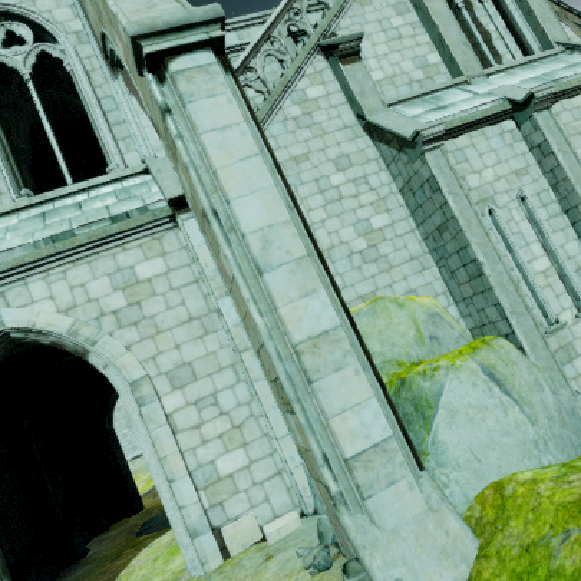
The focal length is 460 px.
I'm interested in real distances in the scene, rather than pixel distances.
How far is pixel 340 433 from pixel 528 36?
14067mm

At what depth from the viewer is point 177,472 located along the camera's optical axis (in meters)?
7.47

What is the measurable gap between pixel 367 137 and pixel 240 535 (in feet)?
29.9

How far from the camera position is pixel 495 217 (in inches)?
403

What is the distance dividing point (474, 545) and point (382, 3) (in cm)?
1326

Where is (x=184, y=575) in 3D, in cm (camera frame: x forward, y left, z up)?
(772, 177, -479)

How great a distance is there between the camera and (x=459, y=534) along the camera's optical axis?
12.2 ft

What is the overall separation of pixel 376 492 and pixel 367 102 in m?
9.63

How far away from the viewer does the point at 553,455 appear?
4.48 metres

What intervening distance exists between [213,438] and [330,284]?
4.54 m

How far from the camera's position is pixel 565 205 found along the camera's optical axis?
1041 cm

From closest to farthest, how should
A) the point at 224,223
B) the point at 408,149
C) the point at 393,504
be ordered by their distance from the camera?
the point at 393,504 → the point at 224,223 → the point at 408,149

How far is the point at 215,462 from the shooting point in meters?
7.68

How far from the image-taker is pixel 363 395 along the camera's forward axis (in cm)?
405

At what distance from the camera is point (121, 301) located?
809 cm

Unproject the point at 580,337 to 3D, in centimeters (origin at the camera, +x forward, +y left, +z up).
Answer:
(977, -636, -103)

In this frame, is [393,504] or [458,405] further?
[458,405]

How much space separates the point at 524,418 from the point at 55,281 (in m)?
7.38

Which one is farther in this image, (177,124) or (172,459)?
(172,459)

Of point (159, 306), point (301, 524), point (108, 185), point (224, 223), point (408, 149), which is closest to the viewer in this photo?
point (224, 223)

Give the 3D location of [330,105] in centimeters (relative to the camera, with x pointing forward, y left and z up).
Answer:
(1140, -101, 458)

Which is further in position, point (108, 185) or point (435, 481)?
point (108, 185)

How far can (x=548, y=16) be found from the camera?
12.8 m
